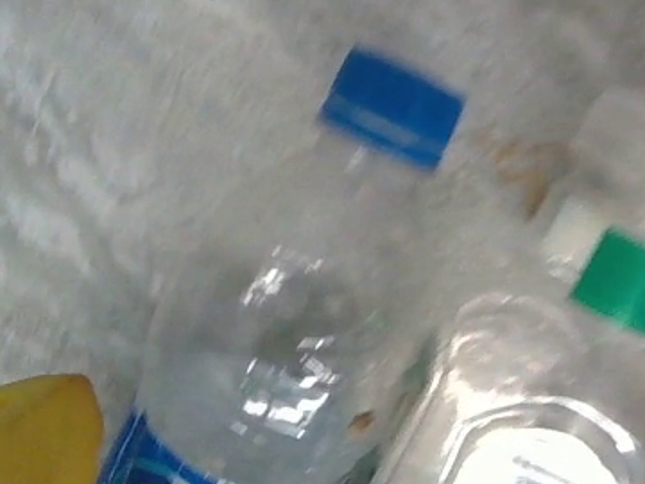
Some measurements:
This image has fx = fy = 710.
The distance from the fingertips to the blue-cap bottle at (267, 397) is 0.08 m.
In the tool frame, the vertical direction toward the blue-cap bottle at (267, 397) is down.
